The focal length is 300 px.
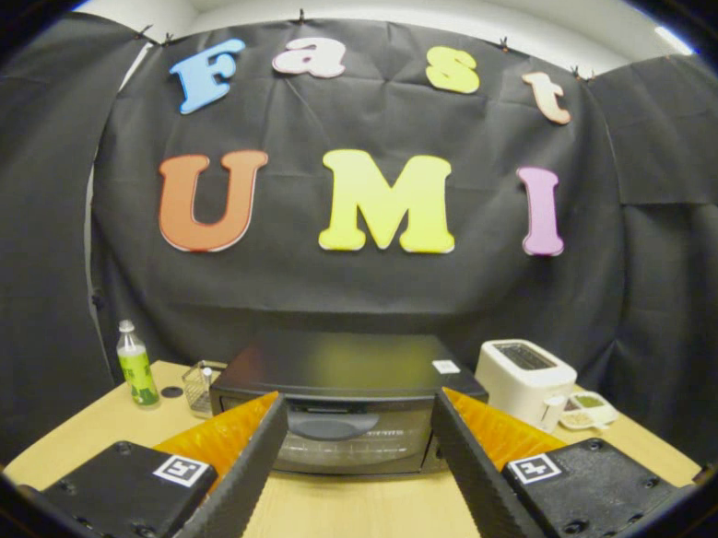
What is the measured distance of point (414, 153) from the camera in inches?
27.01

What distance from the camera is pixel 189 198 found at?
2.105ft

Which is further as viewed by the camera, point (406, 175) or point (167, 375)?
point (406, 175)

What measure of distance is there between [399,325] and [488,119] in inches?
27.18

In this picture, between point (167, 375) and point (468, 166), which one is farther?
point (468, 166)

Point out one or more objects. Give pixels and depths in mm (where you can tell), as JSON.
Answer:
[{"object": "little clear container", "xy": [203, 385]}, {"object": "plastic bottle", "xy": [136, 367], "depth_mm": 391}, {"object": "wooden tabletop", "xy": [352, 523]}, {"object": "small white dish", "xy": [587, 410]}, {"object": "white pop-up toaster", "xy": [525, 378]}, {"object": "black toaster oven", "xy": [343, 403], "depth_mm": 271}]

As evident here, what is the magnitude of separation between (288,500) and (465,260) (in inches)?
25.32

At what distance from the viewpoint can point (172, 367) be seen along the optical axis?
58.3 centimetres

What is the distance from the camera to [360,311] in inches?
25.92

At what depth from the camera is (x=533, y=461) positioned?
0.061 metres

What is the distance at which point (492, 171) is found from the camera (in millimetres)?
695

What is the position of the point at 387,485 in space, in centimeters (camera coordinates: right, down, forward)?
(3.6, 30.7, 28.0)

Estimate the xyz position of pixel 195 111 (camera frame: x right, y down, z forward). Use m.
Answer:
(-0.453, -0.514, 0.645)

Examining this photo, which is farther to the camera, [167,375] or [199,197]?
[199,197]

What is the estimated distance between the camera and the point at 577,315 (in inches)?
27.59

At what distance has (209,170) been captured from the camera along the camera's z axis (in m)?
0.649

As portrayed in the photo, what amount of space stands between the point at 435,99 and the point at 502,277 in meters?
0.572

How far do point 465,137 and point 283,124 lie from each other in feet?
1.535
